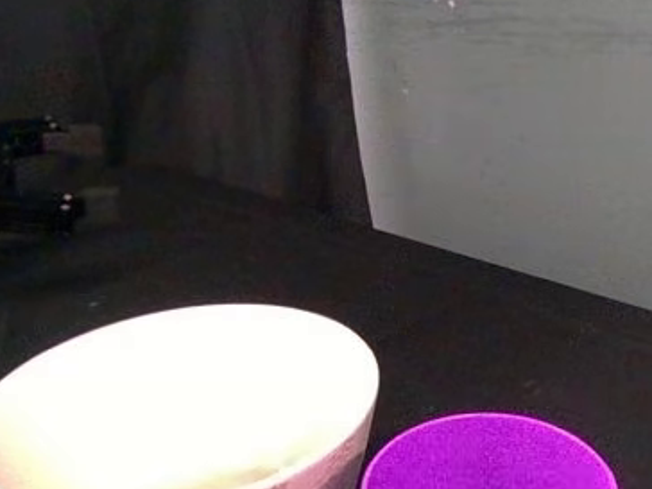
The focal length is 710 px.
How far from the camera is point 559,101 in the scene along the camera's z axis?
76.5 cm

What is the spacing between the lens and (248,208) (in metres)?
0.705

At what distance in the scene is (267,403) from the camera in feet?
0.987

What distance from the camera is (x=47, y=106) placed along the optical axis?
0.869 meters

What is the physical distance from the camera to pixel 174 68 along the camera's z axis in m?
0.934

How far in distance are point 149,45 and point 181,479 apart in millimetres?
719

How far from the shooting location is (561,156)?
78.3cm

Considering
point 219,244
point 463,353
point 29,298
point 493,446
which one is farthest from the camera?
point 219,244

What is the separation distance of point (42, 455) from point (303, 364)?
0.098 metres

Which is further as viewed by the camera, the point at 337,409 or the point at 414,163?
the point at 414,163

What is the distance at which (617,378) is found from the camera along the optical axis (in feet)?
1.174

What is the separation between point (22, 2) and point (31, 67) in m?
0.069

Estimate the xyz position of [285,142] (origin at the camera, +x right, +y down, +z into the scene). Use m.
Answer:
(-0.052, -0.139, 0.981)

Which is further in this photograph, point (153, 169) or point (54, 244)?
point (153, 169)

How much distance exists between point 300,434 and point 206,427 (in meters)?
0.041

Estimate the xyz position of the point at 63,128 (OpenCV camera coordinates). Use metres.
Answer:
(-0.163, -0.073, 0.472)

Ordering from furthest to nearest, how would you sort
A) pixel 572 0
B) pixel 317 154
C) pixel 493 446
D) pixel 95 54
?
pixel 317 154 > pixel 95 54 > pixel 572 0 > pixel 493 446

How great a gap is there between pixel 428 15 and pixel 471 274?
19.30 inches

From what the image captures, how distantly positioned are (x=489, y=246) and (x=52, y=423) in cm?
71.4

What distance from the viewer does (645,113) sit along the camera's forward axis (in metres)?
0.689

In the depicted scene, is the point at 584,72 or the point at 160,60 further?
the point at 160,60

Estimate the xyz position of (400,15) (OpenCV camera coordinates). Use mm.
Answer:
(98, -298, 920)

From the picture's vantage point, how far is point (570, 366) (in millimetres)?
375
